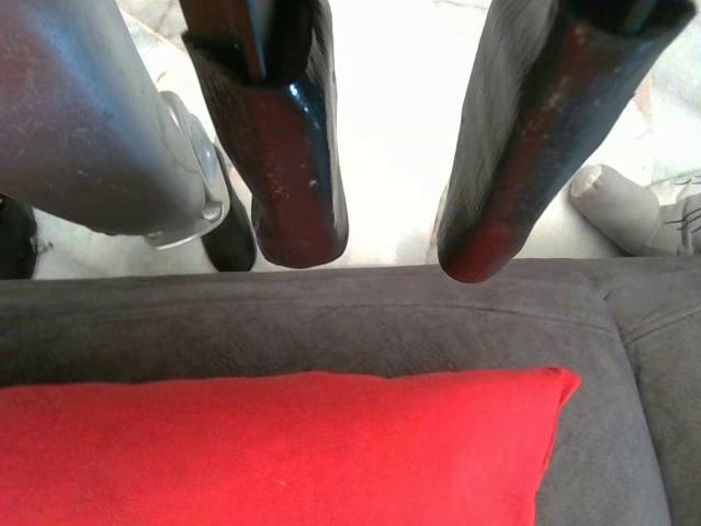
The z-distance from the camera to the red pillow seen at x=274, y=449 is 0.141 m.
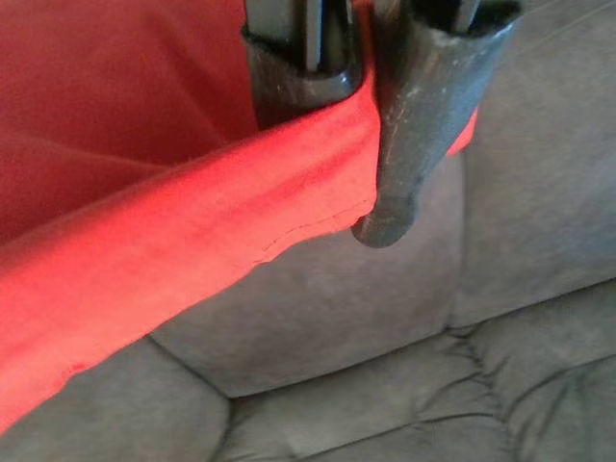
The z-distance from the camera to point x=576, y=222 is 0.538 m.
